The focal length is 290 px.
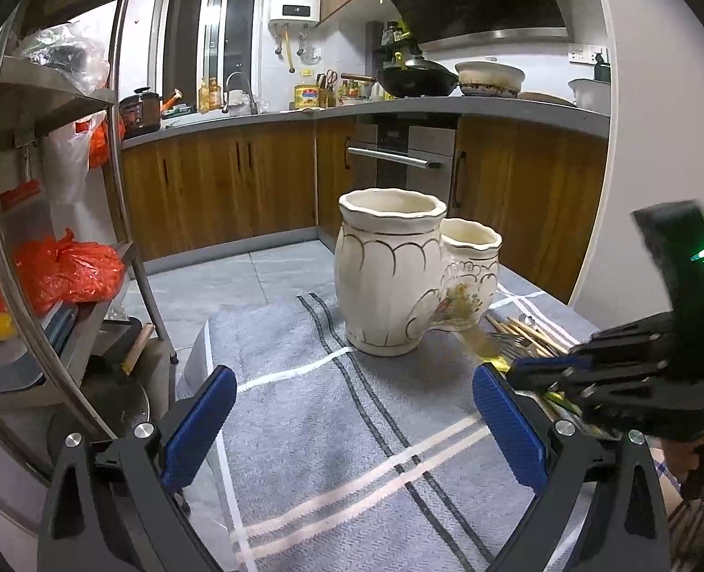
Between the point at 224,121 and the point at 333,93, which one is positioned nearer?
the point at 224,121

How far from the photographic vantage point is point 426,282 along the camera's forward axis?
8.53 inches

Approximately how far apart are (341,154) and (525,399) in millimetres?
1331

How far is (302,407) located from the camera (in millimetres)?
207

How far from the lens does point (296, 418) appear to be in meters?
0.20

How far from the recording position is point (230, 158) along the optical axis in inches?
52.18

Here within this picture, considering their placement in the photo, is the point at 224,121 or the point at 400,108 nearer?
the point at 400,108

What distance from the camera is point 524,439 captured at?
66 millimetres

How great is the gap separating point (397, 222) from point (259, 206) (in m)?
1.50

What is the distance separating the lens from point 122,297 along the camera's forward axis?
119.6 cm

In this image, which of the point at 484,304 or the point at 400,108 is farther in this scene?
the point at 400,108

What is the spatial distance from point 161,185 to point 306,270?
0.91 m

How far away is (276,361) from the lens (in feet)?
0.81

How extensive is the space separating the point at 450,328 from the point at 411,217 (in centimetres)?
14.6

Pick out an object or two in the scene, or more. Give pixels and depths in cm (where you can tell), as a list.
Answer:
- holder (394, 280): 21.0 cm
- cloth-covered table (332, 451): 17.4 cm
- steel shelf rack (30, 343)

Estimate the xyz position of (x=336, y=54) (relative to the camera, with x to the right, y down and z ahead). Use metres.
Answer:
(-0.106, -1.559, 1.515)

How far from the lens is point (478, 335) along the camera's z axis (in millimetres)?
284

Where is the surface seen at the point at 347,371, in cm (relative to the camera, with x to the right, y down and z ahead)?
(-0.4, 7.2, 24.0)
